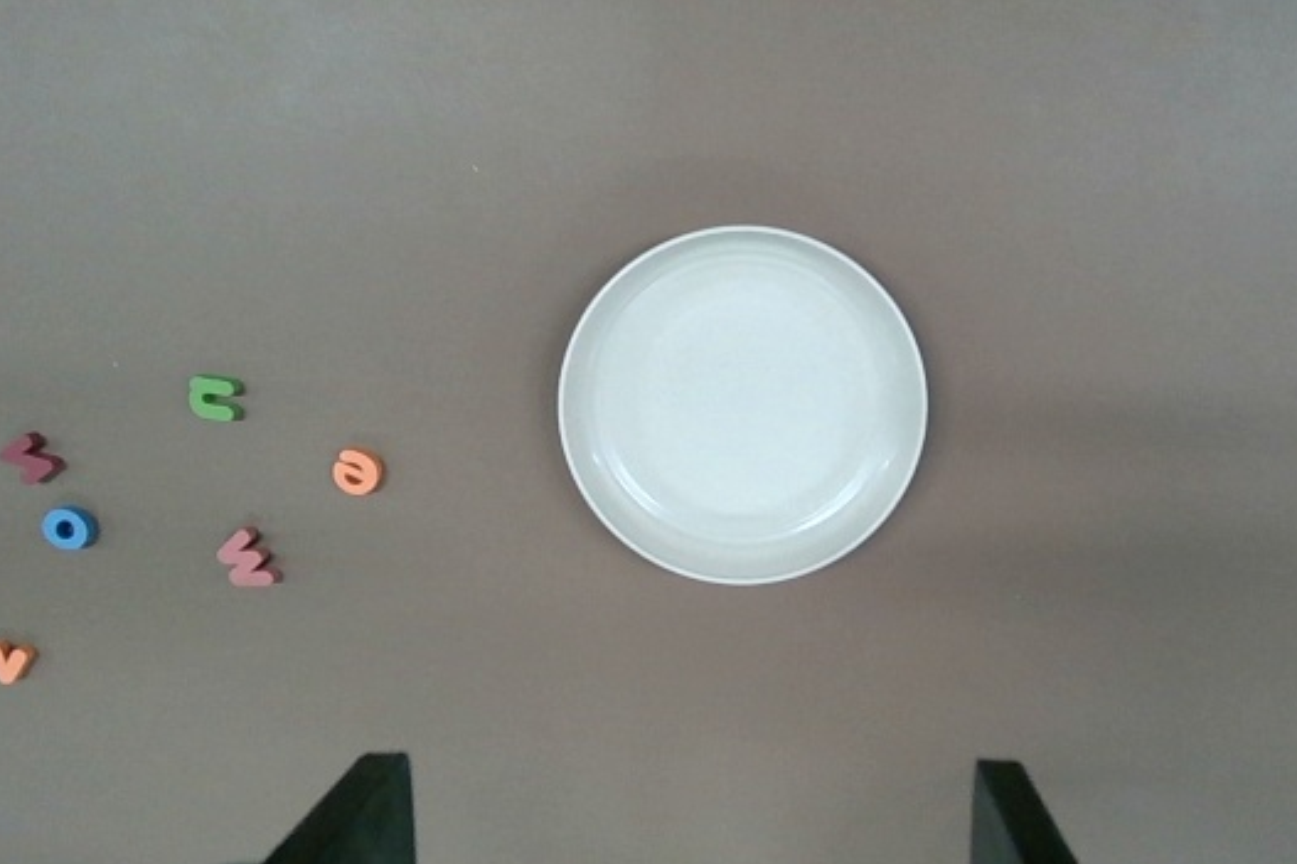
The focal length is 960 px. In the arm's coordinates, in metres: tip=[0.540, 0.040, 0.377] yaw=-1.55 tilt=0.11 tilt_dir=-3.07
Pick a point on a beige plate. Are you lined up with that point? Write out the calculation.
Beige plate: at (739, 402)
Going straight down, the gripper lands at: (734, 388)
Offset right in the image: about 0.003 m
Offset up in the image: about -0.008 m
Image right, in the arm's axes = (cos(yaw), sin(yaw)) = (cos(-1.55), sin(-1.55)) = (0.021, -1.000)
Image up, in the arm's axes = (-sin(yaw), cos(yaw)) = (1.000, 0.021)
Move = offset right * image right + offset up * image up = 0.003 * (0.021, -1.000) + (-0.008) * (1.000, 0.021) = (-0.008, -0.003) m
Target = tip + move = (0.540, 0.040) + (-0.008, -0.003) = (0.532, 0.037) m
Distance to move = sqrt((-0.008)^2 + (-0.003)^2) = 0.009 m
Lined up (within 0.02 m)? 0.009 < 0.02, so yes
